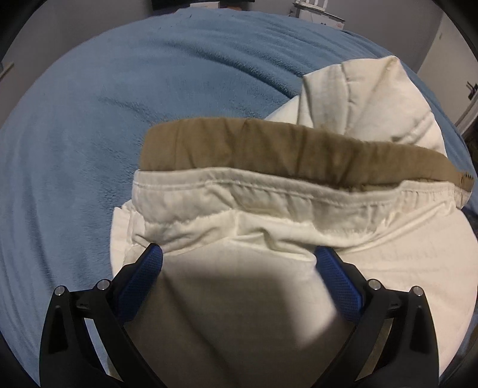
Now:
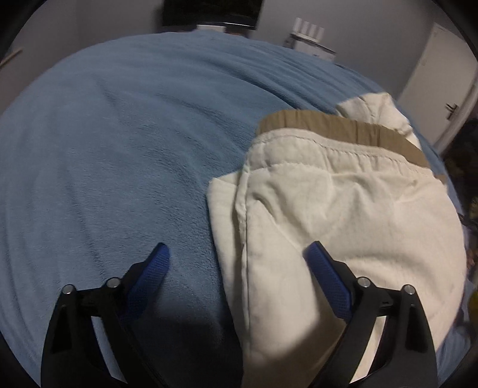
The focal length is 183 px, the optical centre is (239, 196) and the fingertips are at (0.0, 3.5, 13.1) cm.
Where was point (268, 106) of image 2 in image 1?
[221, 84]
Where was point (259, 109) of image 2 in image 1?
[208, 90]
